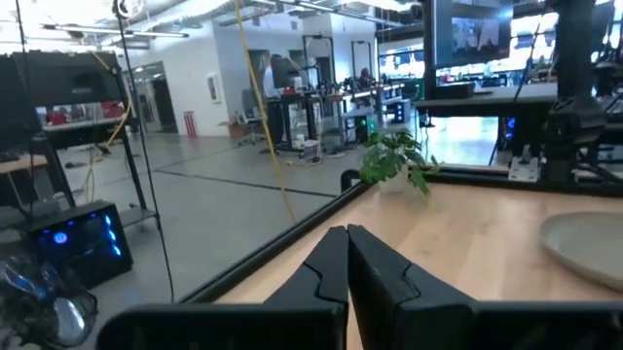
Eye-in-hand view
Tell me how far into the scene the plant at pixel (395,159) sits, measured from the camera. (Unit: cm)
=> 63.1 cm
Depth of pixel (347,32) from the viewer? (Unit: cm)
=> 467.5 cm
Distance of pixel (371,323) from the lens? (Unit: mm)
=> 76 mm
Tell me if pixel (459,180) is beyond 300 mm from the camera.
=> yes
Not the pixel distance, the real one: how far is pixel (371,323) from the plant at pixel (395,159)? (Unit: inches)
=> 22.8 in
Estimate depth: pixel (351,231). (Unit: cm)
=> 9.9 cm
